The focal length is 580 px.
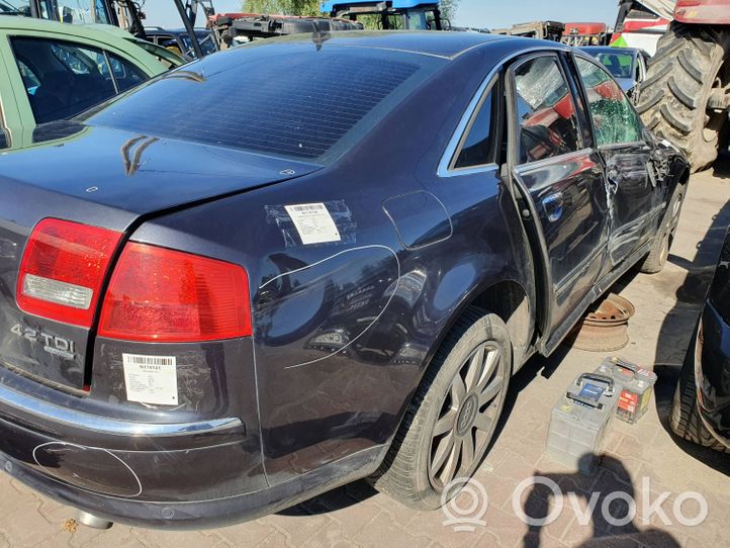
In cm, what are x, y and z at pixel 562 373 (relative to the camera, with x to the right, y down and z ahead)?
(111, 56, 327)

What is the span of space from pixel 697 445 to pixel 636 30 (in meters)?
17.3

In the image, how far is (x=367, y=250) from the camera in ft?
5.20

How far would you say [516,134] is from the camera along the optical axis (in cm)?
235

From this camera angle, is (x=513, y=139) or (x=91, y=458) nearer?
(x=91, y=458)

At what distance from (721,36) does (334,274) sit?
7.01m

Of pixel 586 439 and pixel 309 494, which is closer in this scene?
pixel 309 494

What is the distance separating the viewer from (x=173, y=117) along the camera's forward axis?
83.7 inches

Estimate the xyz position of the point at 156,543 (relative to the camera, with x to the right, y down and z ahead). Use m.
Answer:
(-0.75, 0.97, 2.09)

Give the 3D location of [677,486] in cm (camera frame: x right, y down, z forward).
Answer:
(130, 89, 241)

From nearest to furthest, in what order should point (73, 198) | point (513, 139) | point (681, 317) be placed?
point (73, 198) < point (513, 139) < point (681, 317)

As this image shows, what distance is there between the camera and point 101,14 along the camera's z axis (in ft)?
21.1

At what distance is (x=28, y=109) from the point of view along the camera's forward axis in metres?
3.47

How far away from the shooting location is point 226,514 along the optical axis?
152 cm

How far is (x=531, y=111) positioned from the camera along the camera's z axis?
2.55 meters

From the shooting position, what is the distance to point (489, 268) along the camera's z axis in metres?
2.04

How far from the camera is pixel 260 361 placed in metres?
1.40

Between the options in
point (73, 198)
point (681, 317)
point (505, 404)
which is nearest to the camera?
point (73, 198)

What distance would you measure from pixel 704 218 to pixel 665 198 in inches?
109

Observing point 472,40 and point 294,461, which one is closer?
point 294,461

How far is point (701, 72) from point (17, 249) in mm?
7311

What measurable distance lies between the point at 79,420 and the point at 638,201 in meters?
3.25

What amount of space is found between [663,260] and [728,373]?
3007 mm
